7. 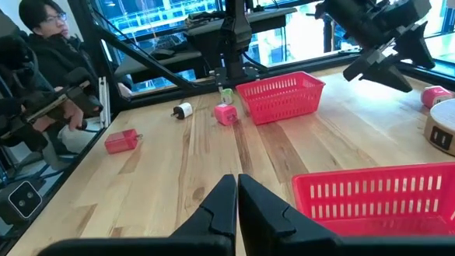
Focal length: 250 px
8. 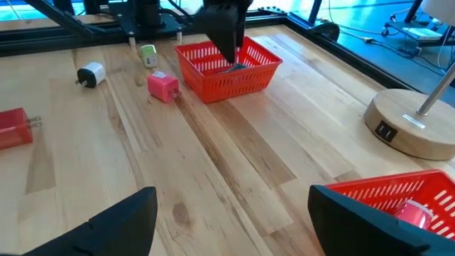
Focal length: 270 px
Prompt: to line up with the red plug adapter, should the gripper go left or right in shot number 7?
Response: left

